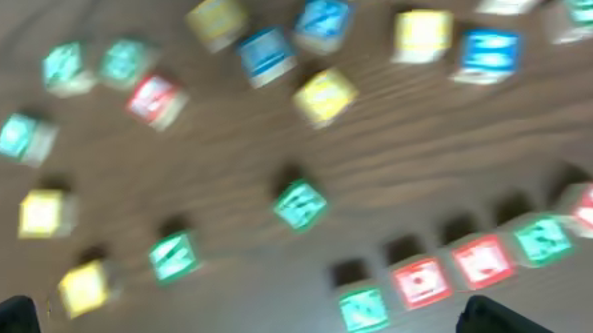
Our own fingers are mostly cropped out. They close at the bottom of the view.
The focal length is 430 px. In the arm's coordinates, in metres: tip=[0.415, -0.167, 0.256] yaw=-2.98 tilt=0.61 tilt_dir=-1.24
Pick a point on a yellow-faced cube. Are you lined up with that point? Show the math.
Yellow-faced cube: pixel (325, 95)
Where the gripper would land, going straight down: (279, 255)
Offset right in the picture ≈ 0.037 m
Offset up in the picture ≈ 0.124 m
Picture right, in the arm's axes = (cos(yaw), sin(yaw)) = (cos(-2.98), sin(-2.98)) = (-0.987, -0.161)
Picture up, in the arm's axes = (-sin(yaw), cos(yaw)) = (0.161, -0.987)
Move = offset right × picture right + offset up × picture up = 0.037 × (-0.987, -0.161) + 0.124 × (0.161, -0.987) = (-0.017, -0.128) m
New position = tip + move = (0.415, -0.167) + (-0.017, -0.128) = (0.398, -0.295) m
Distance to move = √((-0.017)² + (-0.128)²) = 0.129 m
Lined up (within 0.02 m)? 0.129 ≥ 0.02, so no
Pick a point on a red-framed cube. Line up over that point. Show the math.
Red-framed cube: pixel (420, 280)
Where the gripper would land, going straight down: (279, 255)
Offset right in the picture ≈ 0.102 m
Offset up in the picture ≈ -0.014 m
Picture right, in the arm's axes = (cos(yaw), sin(yaw)) = (cos(-2.98), sin(-2.98)) = (-0.987, -0.161)
Picture up, in the arm's axes = (-sin(yaw), cos(yaw)) = (0.161, -0.987)
Move = offset right × picture right + offset up × picture up = 0.102 × (-0.987, -0.161) + (-0.014) × (0.161, -0.987) = (-0.103, -0.003) m
New position = tip + move = (0.415, -0.167) + (-0.103, -0.003) = (0.312, -0.170) m
Distance to move = √((-0.103)² + (-0.003)²) = 0.103 m
Lined up before moving (within 0.02 m)? 0.103 ≥ 0.02, so no
